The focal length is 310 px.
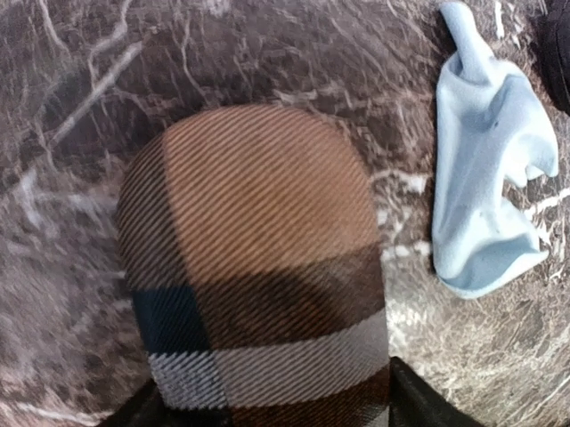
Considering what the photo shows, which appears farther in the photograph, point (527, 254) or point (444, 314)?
point (444, 314)

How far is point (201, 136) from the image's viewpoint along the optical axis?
0.198ft

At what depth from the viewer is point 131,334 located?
0.090 meters

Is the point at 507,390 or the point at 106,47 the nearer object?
the point at 106,47

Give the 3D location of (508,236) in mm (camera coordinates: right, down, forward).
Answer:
(86, 8, 92)

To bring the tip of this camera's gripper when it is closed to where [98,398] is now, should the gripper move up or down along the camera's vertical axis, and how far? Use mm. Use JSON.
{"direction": "down", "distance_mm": 17}

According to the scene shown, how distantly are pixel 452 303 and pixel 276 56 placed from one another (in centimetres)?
11.8

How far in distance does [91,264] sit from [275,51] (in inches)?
3.61

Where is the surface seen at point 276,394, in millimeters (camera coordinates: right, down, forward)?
(0, 38, 56)

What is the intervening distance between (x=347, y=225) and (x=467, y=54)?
86 mm

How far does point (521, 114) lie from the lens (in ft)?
0.268

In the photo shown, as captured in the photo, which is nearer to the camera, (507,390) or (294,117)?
(294,117)

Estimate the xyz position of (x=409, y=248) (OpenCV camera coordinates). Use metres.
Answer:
(0.048, 0.012, 0.104)

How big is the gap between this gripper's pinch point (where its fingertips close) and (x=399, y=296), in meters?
0.051

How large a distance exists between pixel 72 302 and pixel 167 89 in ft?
0.255

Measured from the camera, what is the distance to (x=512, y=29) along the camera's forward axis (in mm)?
107

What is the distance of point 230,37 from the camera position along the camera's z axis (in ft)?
0.285

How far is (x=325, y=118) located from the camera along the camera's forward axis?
95 millimetres

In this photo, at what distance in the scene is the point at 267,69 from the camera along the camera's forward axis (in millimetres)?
90

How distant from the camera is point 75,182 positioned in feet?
0.271

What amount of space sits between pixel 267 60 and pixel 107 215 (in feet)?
0.232

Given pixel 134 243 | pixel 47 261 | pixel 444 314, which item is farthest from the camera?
pixel 444 314

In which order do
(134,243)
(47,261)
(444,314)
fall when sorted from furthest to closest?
(444,314), (47,261), (134,243)

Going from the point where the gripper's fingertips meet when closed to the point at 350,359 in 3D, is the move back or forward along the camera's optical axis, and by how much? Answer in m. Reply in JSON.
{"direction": "back", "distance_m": 0.032}

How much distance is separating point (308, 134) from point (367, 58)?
0.055 meters

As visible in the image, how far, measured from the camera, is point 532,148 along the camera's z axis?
8.6 centimetres

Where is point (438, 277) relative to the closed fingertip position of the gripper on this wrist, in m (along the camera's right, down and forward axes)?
(0.059, -0.030, 0.012)
